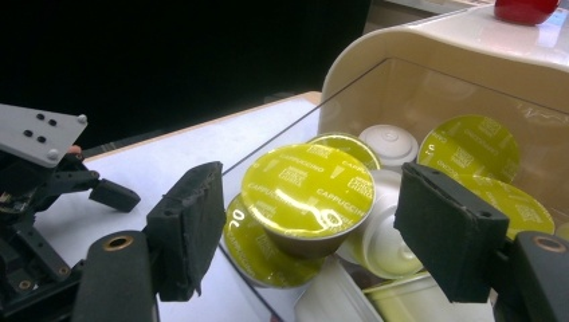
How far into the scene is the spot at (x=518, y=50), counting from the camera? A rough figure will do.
4 inches
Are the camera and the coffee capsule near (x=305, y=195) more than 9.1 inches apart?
No
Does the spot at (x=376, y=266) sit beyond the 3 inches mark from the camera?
Yes
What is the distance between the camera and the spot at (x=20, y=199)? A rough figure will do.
8 inches
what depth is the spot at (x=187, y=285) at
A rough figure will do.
3 inches
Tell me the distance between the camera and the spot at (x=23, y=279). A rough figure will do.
7 inches
